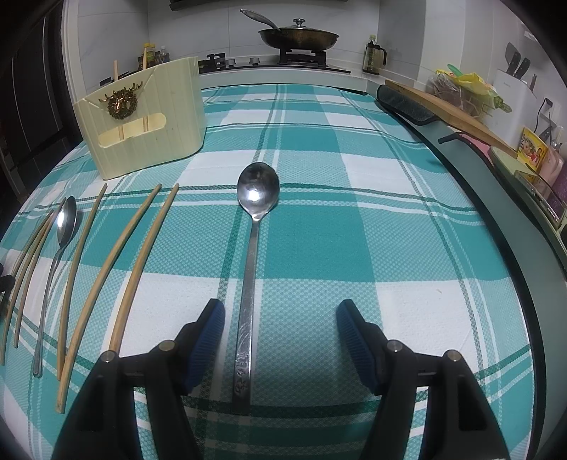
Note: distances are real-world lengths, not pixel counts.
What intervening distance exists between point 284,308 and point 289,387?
0.150 ft

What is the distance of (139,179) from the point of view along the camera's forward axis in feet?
0.687

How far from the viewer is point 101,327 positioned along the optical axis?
4.08 inches

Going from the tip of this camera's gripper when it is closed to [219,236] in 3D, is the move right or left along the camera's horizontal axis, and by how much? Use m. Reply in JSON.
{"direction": "left", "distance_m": 0.046}

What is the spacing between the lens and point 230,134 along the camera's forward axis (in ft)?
0.894

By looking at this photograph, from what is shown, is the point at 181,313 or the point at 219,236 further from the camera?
the point at 219,236

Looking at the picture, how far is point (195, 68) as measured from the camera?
19.3 cm

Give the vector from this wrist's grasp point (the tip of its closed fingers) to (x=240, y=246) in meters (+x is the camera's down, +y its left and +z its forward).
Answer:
(-0.035, 0.028, 0.020)

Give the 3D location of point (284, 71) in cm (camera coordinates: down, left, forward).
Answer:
(-50.5, -1.1, 48.5)

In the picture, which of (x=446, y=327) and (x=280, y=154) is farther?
(x=280, y=154)

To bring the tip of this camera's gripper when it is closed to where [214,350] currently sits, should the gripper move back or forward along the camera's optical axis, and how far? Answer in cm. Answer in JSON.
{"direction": "back", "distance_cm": 2.4}

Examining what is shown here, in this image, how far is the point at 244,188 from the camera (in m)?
0.166

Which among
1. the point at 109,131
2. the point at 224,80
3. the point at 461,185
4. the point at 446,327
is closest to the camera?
the point at 446,327

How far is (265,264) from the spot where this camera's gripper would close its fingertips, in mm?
28

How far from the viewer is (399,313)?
0.380ft

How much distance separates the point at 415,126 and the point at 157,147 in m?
0.418

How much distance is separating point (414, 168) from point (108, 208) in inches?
14.41

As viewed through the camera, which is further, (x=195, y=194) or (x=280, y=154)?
(x=280, y=154)

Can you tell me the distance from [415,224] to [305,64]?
783 millimetres

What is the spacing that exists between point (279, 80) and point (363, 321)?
0.667 metres

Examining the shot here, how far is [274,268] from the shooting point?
13.8cm

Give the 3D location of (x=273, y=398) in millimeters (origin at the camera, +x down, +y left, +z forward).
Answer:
(77, 4, 90)

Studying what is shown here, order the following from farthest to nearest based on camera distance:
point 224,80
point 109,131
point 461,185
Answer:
1. point 224,80
2. point 461,185
3. point 109,131

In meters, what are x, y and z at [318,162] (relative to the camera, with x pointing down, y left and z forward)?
(-0.089, -0.042, 0.221)

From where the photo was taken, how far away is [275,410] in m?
0.085

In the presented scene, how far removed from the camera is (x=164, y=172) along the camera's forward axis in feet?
0.707

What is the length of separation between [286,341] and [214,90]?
0.663 meters
